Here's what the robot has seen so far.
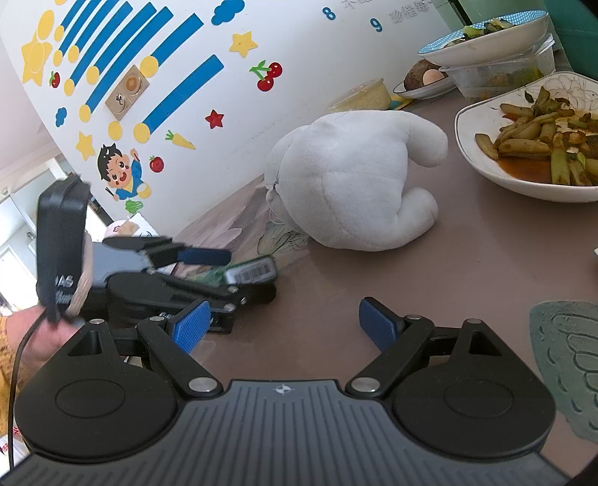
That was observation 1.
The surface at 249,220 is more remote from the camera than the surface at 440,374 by 40 centimeters.
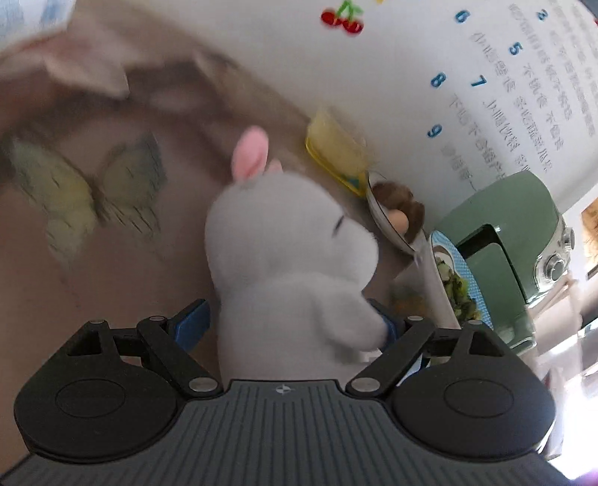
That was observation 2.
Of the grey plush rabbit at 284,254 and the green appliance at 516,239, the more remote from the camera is the green appliance.
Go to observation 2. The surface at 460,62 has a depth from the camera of 39 centimeters.
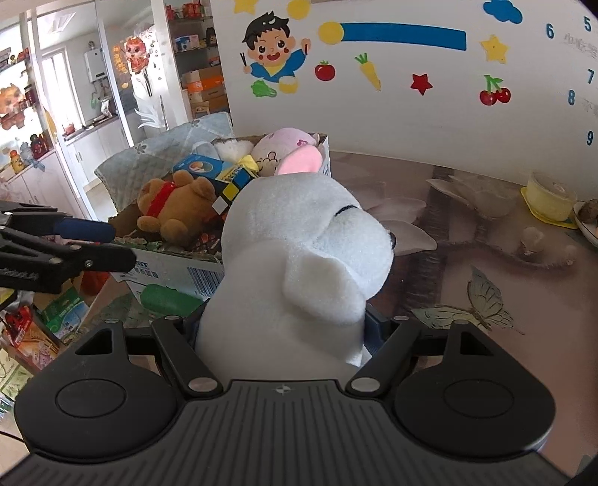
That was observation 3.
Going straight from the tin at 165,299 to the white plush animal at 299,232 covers 21 centimeters.
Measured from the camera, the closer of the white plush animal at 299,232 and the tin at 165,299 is the white plush animal.
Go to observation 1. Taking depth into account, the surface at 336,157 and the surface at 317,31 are 58 centimeters apart.
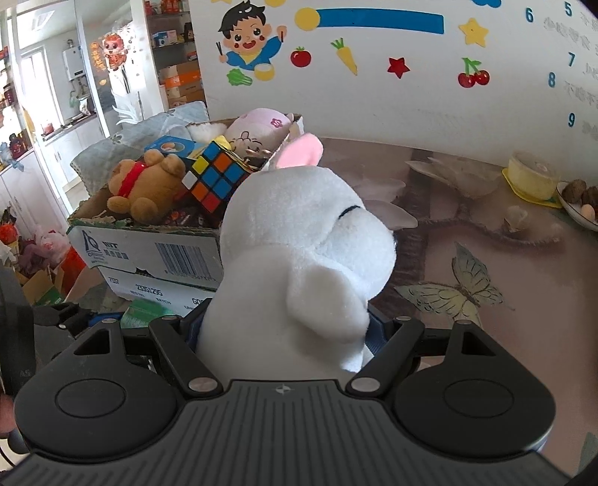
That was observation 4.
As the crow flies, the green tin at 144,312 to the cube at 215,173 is 18 centimeters.
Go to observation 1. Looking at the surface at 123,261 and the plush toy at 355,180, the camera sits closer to the plush toy at 355,180.
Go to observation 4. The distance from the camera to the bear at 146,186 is 26 centimeters.
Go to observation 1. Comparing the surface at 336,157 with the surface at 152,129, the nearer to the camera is the surface at 336,157.
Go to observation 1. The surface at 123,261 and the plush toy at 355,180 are 18 centimeters apart.
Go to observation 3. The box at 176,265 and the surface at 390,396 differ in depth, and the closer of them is the surface at 390,396.
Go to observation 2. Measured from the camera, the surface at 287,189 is 13 centimeters away.
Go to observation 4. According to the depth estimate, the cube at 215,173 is 25 centimeters from the camera.
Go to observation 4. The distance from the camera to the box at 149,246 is 23 centimeters.
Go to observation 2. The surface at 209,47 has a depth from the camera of 44 centimeters.
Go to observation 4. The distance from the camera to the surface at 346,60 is 57 centimeters.
